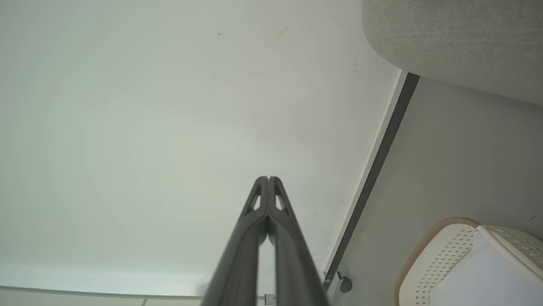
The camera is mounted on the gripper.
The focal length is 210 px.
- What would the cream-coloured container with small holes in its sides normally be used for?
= Holding or storing things
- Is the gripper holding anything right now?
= No, it's empty
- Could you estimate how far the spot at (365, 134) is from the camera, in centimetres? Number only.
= 70.0
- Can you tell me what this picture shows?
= A dark gripper with closed fingers points over a large, plain white surface, with a rounded grey fabric-like object and a cream-coloured perforated container off to the right.
